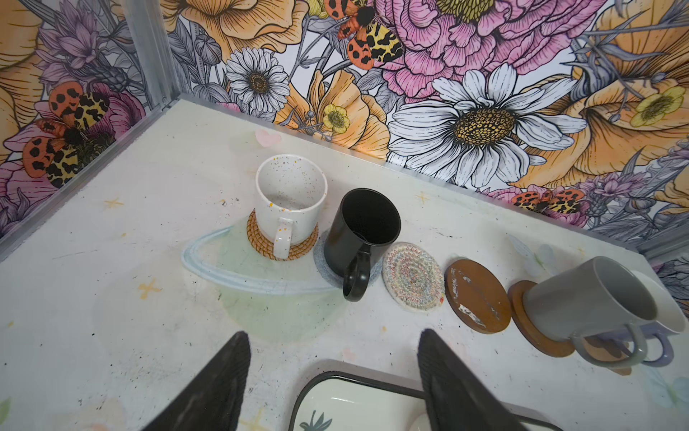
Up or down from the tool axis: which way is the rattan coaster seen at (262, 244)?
Down.
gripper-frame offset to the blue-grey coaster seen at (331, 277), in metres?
Left: 0.003 m; down: 0.149 m; forward: 0.205 m.
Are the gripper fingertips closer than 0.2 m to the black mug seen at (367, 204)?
Nope.
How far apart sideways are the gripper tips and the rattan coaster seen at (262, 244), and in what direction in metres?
Left: 0.102 m.
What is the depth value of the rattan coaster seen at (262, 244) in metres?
Approximately 0.346 m.
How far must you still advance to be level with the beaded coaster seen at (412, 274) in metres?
Approximately 0.233 m.
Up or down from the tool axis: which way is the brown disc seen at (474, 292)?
Down.
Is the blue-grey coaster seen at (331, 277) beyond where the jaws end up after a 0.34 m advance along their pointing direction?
Nope.
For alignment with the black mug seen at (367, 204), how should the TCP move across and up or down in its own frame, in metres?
Right: 0.047 m; down: 0.059 m.
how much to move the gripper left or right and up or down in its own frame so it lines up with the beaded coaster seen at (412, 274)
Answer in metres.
Right: 0.125 m; down: 0.171 m.
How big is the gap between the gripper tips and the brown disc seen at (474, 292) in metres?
Approximately 0.372 m.
